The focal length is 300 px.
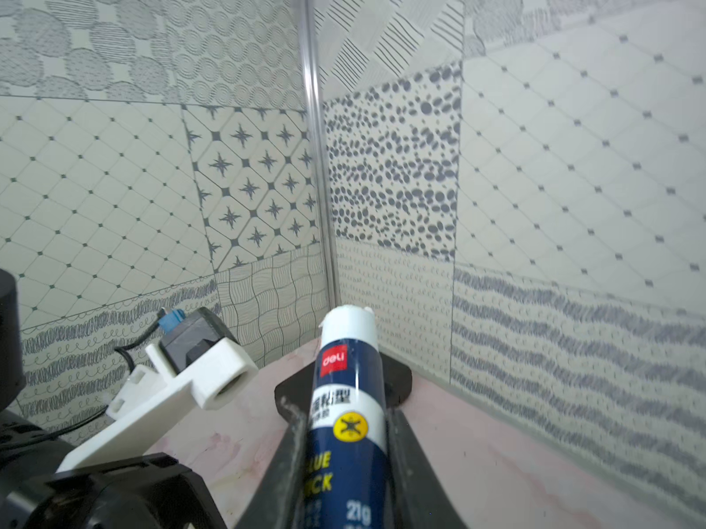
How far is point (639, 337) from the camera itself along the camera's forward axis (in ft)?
1.40

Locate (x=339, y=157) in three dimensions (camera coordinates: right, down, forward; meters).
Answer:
(-0.037, -0.265, 0.777)

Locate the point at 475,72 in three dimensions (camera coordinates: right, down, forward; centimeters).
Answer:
(20.1, -29.5, 48.9)

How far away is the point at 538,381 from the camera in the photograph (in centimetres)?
54.4

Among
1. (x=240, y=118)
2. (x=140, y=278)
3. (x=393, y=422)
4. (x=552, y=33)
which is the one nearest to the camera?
(x=393, y=422)

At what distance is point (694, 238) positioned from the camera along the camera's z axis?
1.198 feet

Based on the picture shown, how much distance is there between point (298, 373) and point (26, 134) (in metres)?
0.60

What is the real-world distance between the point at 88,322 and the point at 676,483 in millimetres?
970

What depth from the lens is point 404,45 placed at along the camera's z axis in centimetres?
56.9

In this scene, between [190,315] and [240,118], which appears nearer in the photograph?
[190,315]

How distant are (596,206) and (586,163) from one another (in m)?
0.06

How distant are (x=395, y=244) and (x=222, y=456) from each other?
0.53 meters

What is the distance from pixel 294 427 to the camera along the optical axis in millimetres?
84

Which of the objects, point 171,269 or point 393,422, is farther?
point 171,269

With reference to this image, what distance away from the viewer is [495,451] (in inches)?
20.55

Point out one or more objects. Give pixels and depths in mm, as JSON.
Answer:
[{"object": "glue stick", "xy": [347, 366], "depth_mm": 96}]

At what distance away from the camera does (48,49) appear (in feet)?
1.44

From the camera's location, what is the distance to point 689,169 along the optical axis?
354 mm
